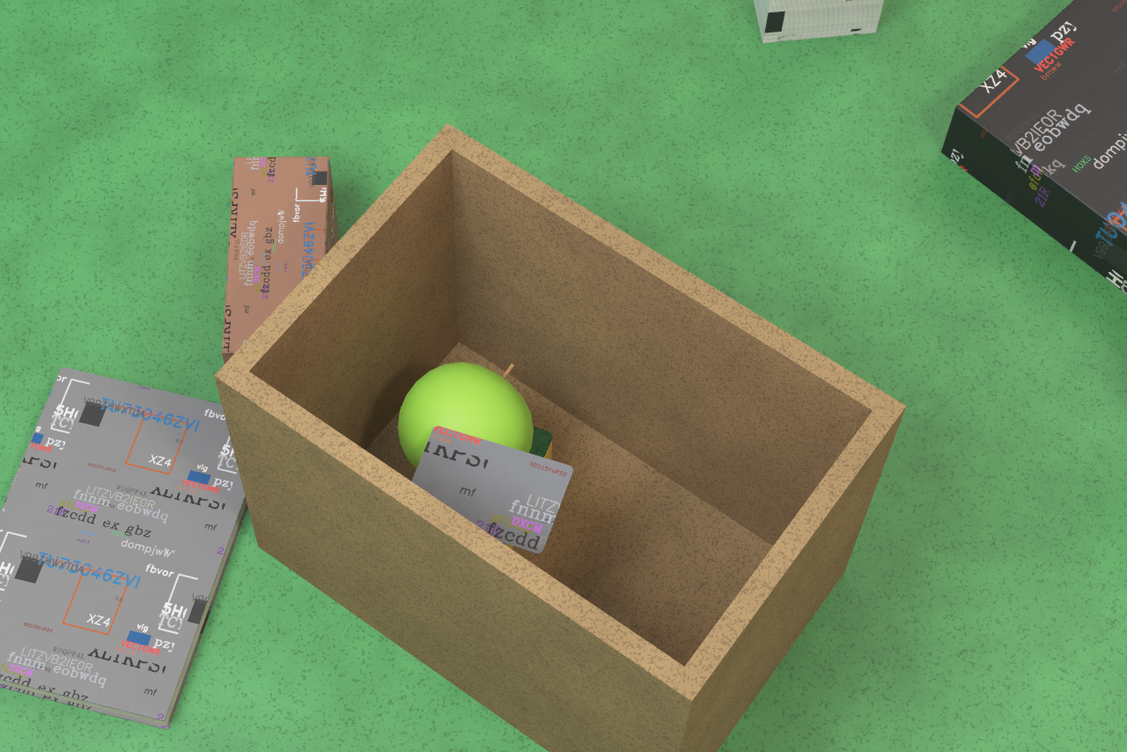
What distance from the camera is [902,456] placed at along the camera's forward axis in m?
1.306

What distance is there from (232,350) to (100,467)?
0.117 metres

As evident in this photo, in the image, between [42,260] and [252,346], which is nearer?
[252,346]

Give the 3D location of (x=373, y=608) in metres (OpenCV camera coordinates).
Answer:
(-0.111, 0.136, 1.209)

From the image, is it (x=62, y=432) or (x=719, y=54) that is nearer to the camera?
(x=62, y=432)

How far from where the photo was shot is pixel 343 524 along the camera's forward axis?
1124 millimetres

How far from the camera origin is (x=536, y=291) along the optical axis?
1.210m

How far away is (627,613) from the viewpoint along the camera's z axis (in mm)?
1247

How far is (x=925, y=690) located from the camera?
1232 mm

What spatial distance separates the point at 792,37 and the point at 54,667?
665 mm

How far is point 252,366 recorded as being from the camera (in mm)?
1075

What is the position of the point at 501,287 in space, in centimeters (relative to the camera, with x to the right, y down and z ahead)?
(-3.7, -5.3, 123.5)

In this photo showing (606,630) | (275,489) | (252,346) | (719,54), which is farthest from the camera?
(719,54)

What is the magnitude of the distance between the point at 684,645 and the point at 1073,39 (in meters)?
0.504

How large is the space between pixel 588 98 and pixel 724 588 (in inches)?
14.82

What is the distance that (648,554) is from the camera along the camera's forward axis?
126.6 cm

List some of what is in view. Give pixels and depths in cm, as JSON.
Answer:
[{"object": "card", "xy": [494, 486], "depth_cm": 115.8}]

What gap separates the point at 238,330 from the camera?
1243mm
